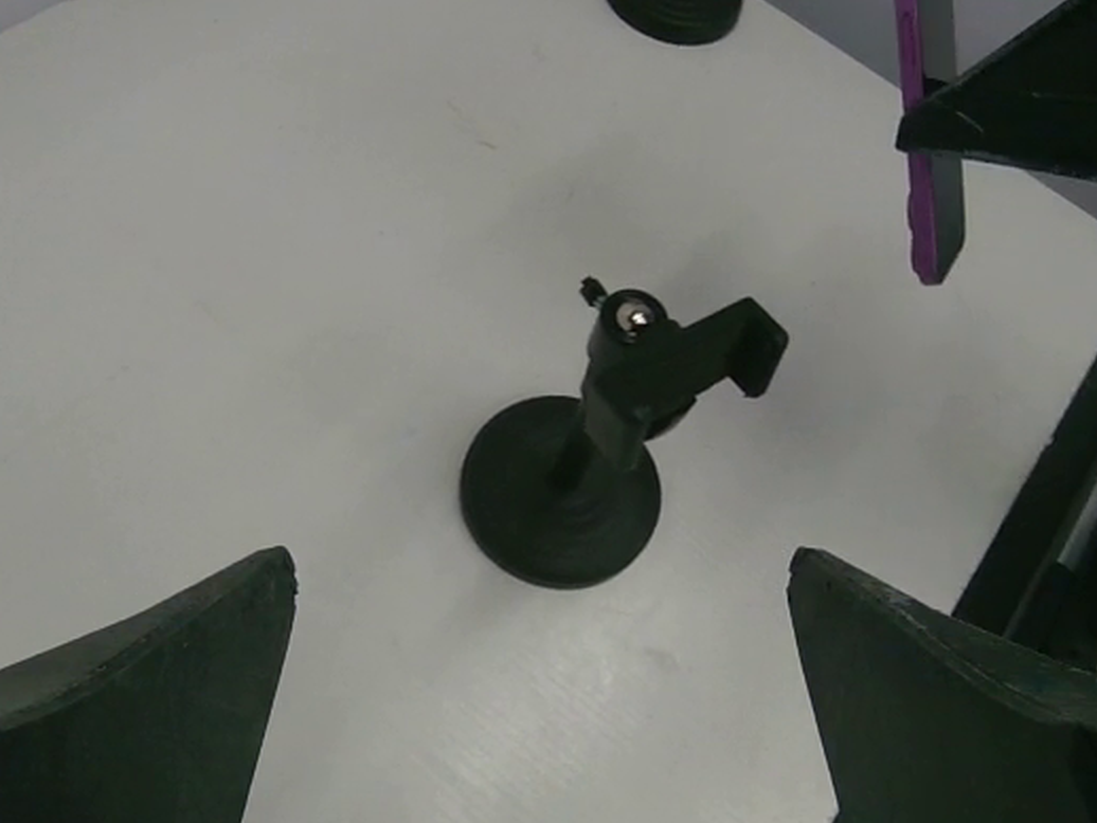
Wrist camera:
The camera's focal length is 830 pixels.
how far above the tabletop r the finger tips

28.5 cm.

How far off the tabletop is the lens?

42.8 cm.

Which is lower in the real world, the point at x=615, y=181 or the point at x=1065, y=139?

The point at x=615, y=181.

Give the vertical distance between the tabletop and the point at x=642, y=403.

19.1 cm.

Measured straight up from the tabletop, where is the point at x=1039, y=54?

26.1 cm.

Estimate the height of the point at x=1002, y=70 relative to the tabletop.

25.2 cm.

